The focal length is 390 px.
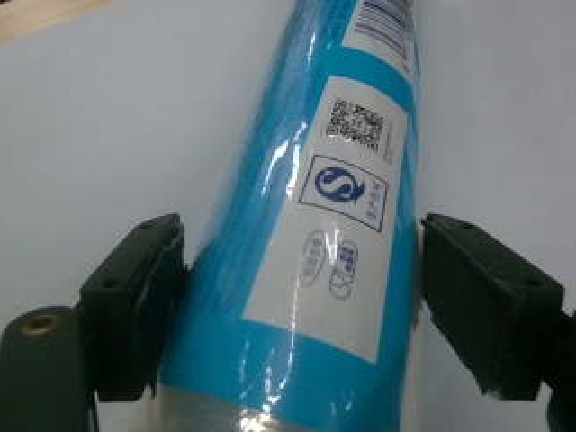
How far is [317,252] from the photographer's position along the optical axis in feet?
0.235

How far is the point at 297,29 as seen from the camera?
0.397 ft

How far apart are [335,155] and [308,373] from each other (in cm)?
4.4

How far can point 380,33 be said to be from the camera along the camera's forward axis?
11.5 cm

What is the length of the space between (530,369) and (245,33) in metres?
0.224

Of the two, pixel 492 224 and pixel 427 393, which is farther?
pixel 492 224

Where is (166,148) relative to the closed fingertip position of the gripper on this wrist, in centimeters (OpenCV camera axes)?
(-5.8, -3.8, 6.2)

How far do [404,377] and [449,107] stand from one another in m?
0.161

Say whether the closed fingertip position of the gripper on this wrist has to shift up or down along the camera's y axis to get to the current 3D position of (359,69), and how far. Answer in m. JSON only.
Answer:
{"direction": "up", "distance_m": 0.044}

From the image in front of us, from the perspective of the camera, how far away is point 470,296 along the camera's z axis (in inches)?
3.05

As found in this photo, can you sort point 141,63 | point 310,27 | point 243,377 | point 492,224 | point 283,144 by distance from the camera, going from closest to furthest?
point 243,377
point 283,144
point 310,27
point 492,224
point 141,63

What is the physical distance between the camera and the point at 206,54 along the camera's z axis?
22.0 centimetres

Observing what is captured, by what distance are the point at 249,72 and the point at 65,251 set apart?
12.9 cm

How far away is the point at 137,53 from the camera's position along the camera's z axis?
21.9 centimetres

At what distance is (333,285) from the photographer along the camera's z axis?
6.9 centimetres

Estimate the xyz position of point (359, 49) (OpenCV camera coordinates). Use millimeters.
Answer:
(19, -44, 104)

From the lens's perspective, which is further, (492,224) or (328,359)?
(492,224)

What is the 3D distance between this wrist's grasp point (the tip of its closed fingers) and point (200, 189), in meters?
0.065

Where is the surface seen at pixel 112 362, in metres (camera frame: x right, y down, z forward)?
(-0.031, 0.026, 0.066)

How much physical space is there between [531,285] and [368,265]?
27 millimetres

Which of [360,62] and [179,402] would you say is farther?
[360,62]

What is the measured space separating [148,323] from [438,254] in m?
0.062

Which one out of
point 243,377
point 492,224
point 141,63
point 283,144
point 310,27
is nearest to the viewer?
point 243,377

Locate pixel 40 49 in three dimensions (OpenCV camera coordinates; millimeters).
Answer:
(-146, -98, 220)

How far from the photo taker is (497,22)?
0.802 feet

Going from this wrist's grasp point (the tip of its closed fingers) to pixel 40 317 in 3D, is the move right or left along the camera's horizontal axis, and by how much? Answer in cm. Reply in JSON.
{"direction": "left", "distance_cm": 4.4}

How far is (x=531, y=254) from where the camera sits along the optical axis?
0.492 feet
